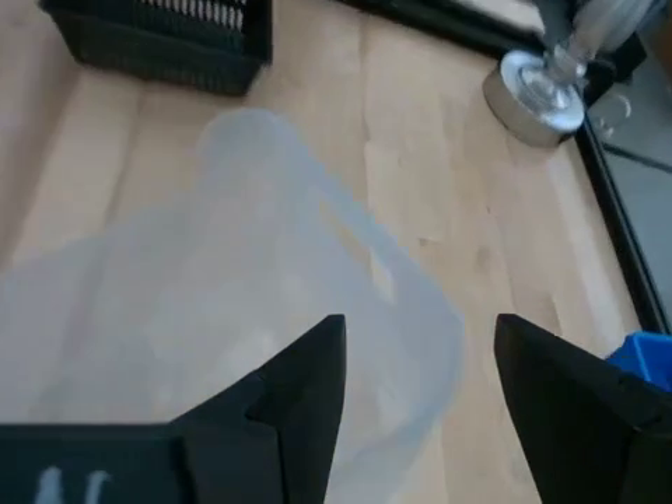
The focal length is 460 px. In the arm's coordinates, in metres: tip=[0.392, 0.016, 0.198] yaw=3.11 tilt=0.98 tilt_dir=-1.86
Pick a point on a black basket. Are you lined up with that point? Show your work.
Black basket: pixel (158, 41)
Spot straight below the gripper: (276, 458)
Offset right in the image ≈ -0.128 m
Offset up in the image ≈ 0.263 m
Image right, in the arm's axes = (cos(yaw), sin(yaw)) = (cos(3.11), sin(3.11)) = (-1.000, 0.032)
Image up, in the arm's axes = (-sin(yaw), cos(yaw)) = (-0.032, -1.000)
Move = offset right × image right + offset up × image up = -0.128 × (-1.000, 0.032) + 0.263 × (-0.032, -1.000) = (0.120, -0.267) m
Goal = tip + move = (0.392, 0.016) + (0.120, -0.267) = (0.512, -0.251) m
Distance to move = √(0.120² + (-0.267)²) = 0.293 m
Lined up (within 0.02 m)? 0.293 ≥ 0.02, so no
